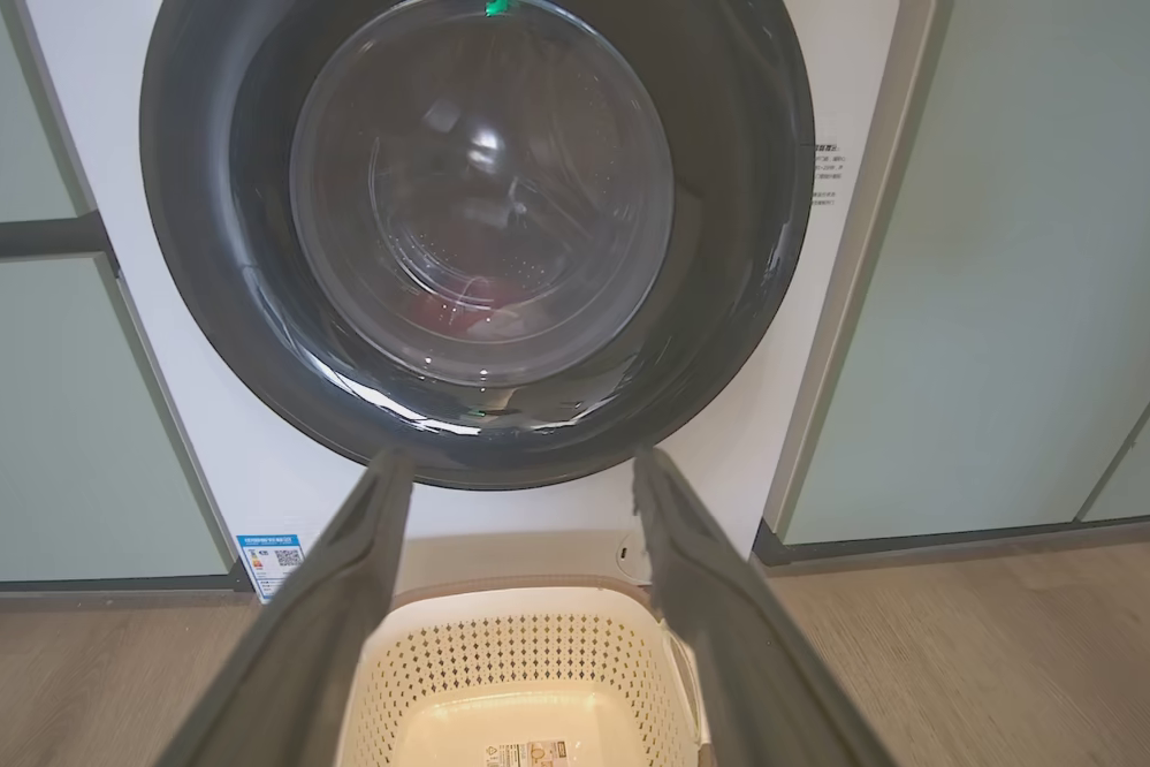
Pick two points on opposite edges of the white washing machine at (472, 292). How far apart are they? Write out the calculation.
True span: about 59.5 cm
Edges: (127, 292), (824, 292)
Span in pixels = 824 - 127 = 697 px
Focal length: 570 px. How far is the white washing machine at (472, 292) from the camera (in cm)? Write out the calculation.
Distance = focal length * true span / span in pixels = 570 * 59.5 / 697 = 48.7 cm
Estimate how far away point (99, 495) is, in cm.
59.2
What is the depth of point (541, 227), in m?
0.470
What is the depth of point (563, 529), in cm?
63.8
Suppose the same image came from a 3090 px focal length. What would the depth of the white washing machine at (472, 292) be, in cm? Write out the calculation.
Distance = focal length * true span / span in pixels = 3090 * 59.5 / 697 = 263.8 cm
